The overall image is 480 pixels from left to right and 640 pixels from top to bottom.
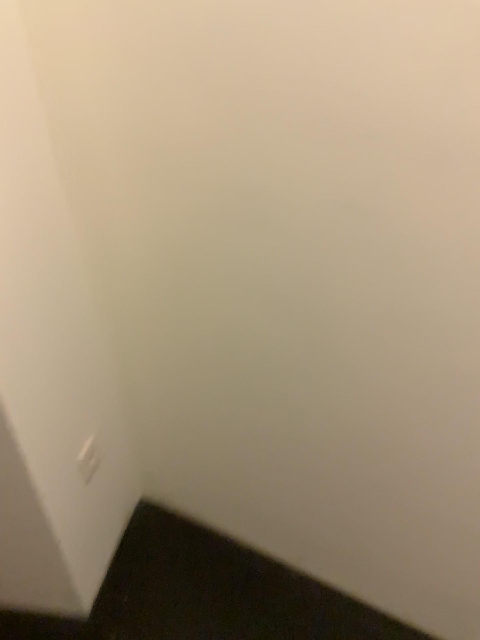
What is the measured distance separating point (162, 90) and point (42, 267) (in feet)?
1.44

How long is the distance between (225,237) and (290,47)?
350mm

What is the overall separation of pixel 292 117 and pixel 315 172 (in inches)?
3.5

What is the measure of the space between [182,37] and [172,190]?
27 cm

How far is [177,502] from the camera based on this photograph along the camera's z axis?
1578mm

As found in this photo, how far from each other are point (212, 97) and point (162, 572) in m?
1.21

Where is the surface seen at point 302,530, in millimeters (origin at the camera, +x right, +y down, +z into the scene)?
(155, 530, 1316)

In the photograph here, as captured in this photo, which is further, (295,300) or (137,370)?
(137,370)

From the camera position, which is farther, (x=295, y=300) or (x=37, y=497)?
(x=37, y=497)

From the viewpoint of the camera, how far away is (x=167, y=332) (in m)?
1.24

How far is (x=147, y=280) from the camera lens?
46.6 inches

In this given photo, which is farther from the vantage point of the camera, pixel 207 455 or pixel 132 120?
pixel 207 455

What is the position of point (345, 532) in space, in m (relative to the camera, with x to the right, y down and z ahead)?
(0.24, 0.50, 1.24)

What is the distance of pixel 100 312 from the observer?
4.35 ft

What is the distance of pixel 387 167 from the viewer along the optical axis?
777 millimetres

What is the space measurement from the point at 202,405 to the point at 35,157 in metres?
0.66

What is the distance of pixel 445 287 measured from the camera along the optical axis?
816 mm

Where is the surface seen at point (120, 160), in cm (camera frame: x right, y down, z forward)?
(-23, -30, 105)

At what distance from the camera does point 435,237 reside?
788mm

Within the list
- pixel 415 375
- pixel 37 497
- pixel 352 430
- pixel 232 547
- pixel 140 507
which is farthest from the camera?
pixel 140 507

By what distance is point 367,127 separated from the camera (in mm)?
765

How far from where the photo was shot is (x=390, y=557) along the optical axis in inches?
46.9

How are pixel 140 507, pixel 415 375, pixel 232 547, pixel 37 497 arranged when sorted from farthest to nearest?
1. pixel 140 507
2. pixel 232 547
3. pixel 37 497
4. pixel 415 375
